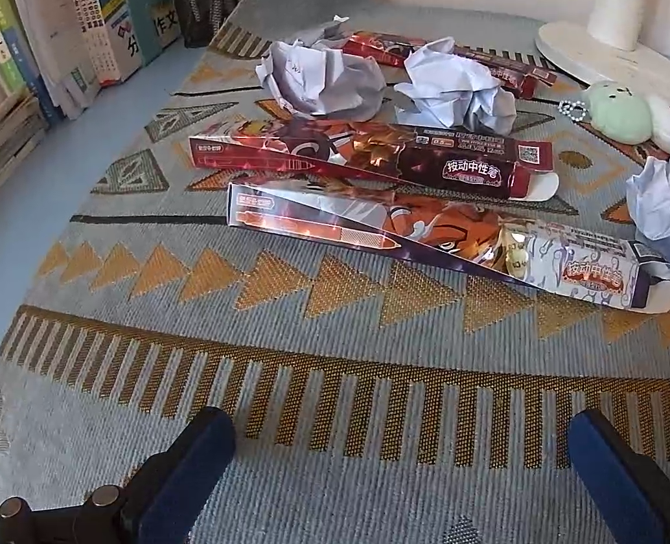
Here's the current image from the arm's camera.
The image puts the spot at [642, 247] at a depth of 117 millimeters.
The Euclidean distance from the spot at [632, 353] to the spot at [642, 247] measures 41 millimeters.
The spot at [230, 528] lies at a distance from the spot at [442, 261] of about 110 millimeters.
The estimated depth of the spot at [565, 203] from the camera is 155 millimeters.
From the viewpoint of this photo, the spot at [230, 528] is 96 millimeters away.
